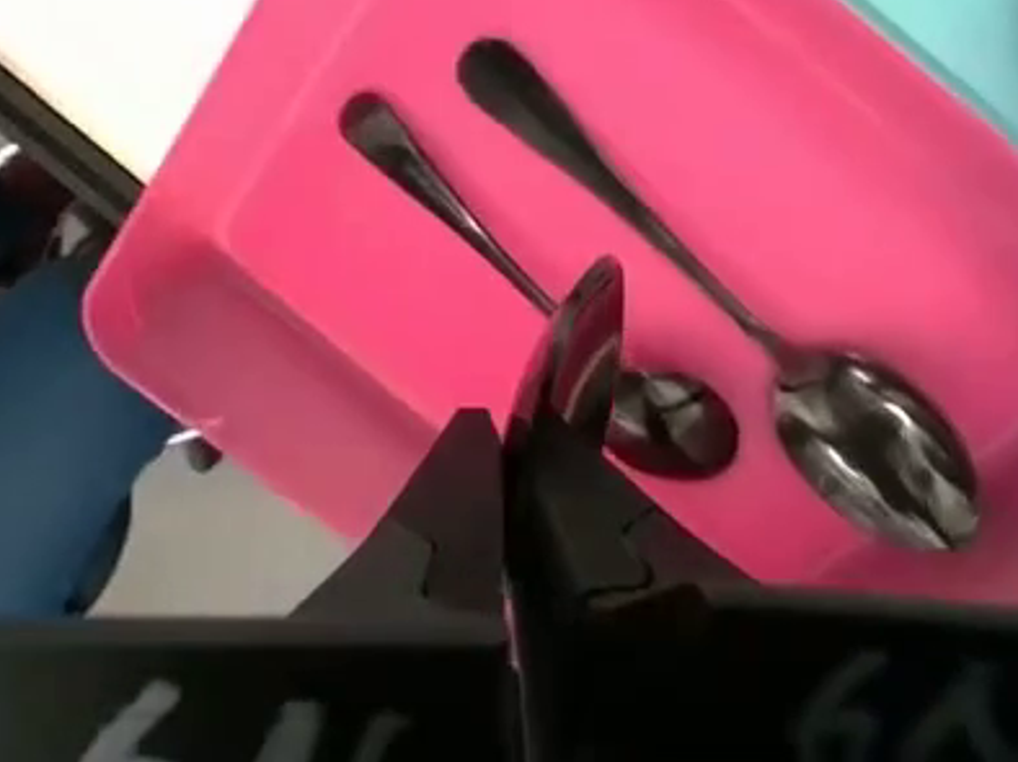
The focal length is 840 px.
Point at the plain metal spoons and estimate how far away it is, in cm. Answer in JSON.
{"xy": [828, 409], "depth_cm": 25.1}
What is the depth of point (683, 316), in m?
0.263
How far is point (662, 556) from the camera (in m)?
0.067
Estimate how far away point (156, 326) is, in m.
0.255
